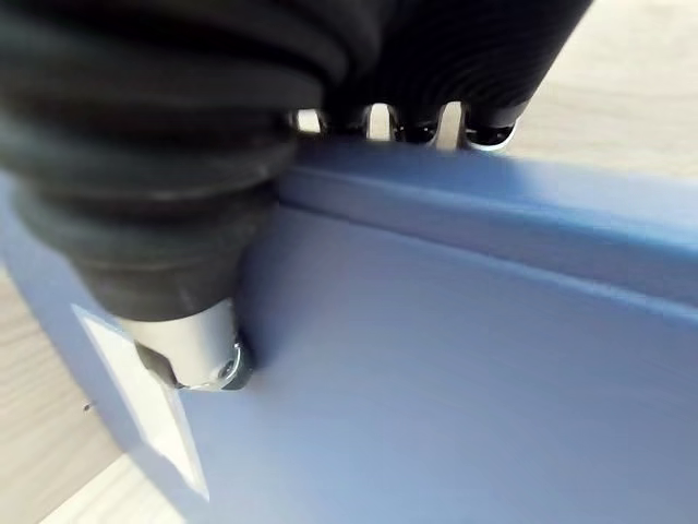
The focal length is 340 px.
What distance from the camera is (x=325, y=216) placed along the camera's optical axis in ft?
0.24

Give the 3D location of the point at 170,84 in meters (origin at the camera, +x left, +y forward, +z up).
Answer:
(0.021, 0.046, 0.025)

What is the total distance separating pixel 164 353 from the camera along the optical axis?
9.8 centimetres

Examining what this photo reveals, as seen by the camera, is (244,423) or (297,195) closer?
(297,195)

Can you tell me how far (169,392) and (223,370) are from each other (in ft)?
0.23

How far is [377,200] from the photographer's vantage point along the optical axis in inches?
2.63

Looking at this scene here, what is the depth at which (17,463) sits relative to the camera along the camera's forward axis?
8.98 inches

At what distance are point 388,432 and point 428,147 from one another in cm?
9.2

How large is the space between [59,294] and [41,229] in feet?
0.44

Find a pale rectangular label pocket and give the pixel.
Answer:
[142, 403]

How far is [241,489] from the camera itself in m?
0.18

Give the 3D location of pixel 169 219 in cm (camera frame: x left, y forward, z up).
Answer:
(2.9, 6.2, 1.0)

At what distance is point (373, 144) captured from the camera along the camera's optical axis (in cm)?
7.8

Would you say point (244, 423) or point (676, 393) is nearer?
point (676, 393)

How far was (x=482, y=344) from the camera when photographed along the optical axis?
0.07m

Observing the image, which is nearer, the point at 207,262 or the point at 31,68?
the point at 31,68

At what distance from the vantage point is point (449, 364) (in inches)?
3.29

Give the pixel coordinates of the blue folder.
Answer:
(458, 361)

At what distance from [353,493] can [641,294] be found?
12.0 cm
